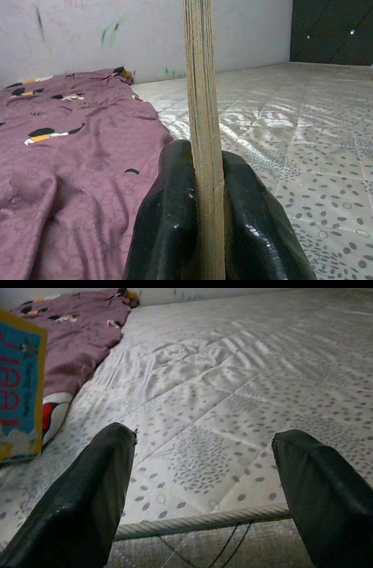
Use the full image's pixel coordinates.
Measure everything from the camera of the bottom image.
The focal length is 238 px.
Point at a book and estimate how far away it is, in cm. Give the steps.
Location: (20, 386)
Opposite edges: (23, 319), (23, 460)
Size in pixels = 460 - 319 = 141 px
Actual size ≈ 17.3 cm
Depth = focal length × actual size / size in pixels = 238 × 17.3 / 141 = 29.2 cm
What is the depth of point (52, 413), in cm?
33.8
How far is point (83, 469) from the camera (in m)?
0.065
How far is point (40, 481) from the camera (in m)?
0.257
